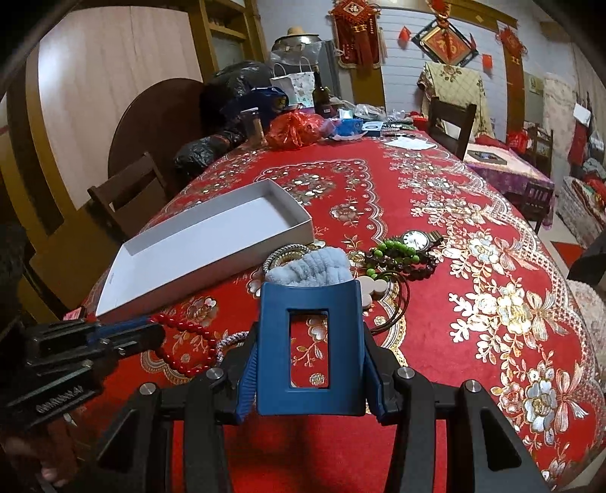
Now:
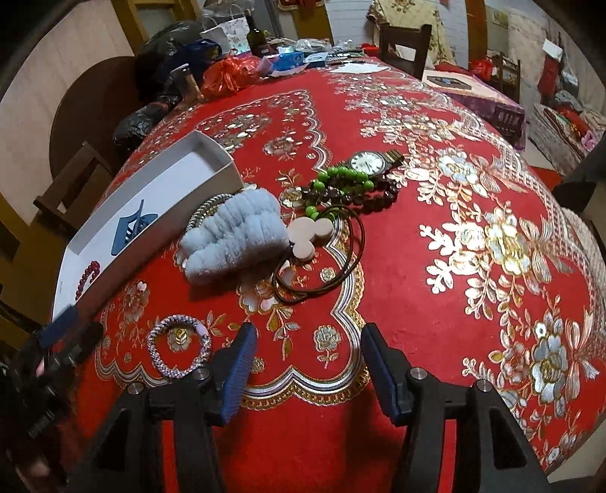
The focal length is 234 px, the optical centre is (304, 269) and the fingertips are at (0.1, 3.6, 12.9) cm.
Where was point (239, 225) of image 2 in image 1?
[321, 272]
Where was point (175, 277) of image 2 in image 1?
[248, 302]
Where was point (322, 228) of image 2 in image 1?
[379, 287]
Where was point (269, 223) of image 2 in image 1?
[344, 276]
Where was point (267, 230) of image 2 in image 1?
[343, 280]
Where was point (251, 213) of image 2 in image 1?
[332, 265]
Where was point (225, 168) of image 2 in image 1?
[304, 224]
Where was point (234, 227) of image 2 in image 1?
[316, 273]
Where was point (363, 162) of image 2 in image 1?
[412, 240]
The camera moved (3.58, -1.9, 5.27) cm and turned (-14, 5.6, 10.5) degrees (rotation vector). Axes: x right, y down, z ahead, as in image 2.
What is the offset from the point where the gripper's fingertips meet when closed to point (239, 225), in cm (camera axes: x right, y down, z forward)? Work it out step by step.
In image 1: (321, 272)
Lens distortion: small
Without the rotation = (321, 272) rotated by (14, -5.6, -10.5) degrees = (293, 213)
Disparity in x = 293 − 239 = 54 px
Pixels from centre = 293 − 304 = -11 px
Depth = (focal length × move right − pixels from centre × move ahead) ÷ disparity = (234 × 3.58 − (-11) × 5.27) ÷ 54 = (837.72 − (-57.97)) ÷ 54 = 895.69 ÷ 54 = 16.6 cm
Right of the camera ≈ -4.8 cm
Down from the camera ≈ -3.3 cm
From the fingertips = (right, down, depth) − fingertips = (-4.8, -3.3, 16.6) − (0.1, 3.6, 12.9) = (-4.9, -6.9, 3.7) cm
Between the fingers? no
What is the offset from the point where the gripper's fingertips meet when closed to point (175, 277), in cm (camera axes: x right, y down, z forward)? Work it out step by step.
In image 1: (248, 302)
Lens distortion: too large to triangulate
Estimated depth ≈ 19.4 cm
Right of the camera ≈ -12.1 cm
Down from the camera ≈ 0.8 cm
From the fingertips = (right, down, depth) − fingertips = (-12.1, 0.8, 19.4) − (0.1, 3.6, 12.9) = (-12.2, -2.8, 6.5) cm
Between the fingers? no
